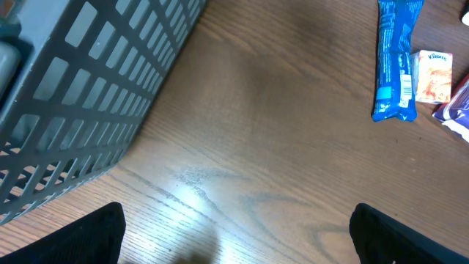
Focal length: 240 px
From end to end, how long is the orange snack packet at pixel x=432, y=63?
A ruler laid along the orange snack packet at pixel x=432, y=63 would read about 3.0in.

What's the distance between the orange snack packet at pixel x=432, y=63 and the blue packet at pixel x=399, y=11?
A straight line from the orange snack packet at pixel x=432, y=63 to the blue packet at pixel x=399, y=11 would be 3.7in long.

